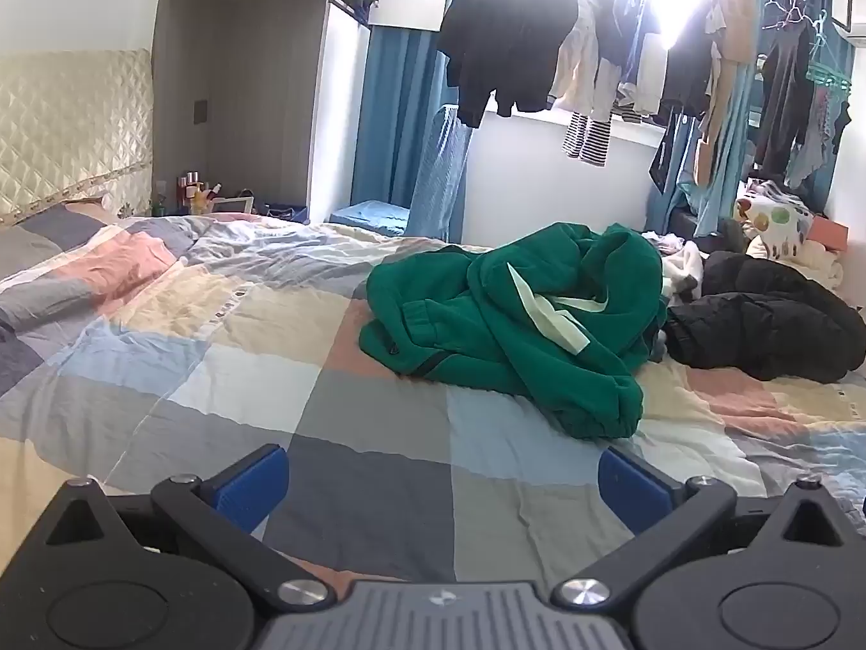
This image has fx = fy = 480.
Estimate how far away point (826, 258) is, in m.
1.66
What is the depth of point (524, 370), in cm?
70.5
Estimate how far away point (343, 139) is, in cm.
203.2
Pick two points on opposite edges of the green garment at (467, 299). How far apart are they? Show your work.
Physical span ~ 52.6 cm
Edges: (369, 276), (650, 344)
Apparent span = sqrt((650 - 369)**2 + (344 - 276)**2) = 289 px
